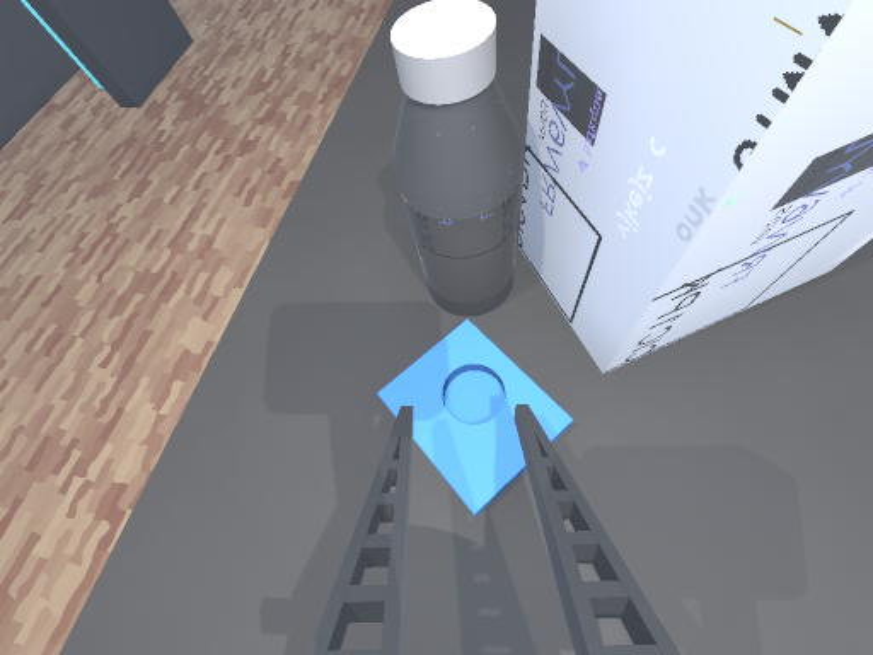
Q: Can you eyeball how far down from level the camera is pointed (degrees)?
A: 62°
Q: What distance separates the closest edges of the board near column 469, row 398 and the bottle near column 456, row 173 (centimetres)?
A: 1 centimetre
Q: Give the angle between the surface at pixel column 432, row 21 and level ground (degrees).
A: 0°
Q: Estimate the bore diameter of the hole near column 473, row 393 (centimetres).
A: 3 centimetres
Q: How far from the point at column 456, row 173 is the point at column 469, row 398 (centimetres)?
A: 10 centimetres
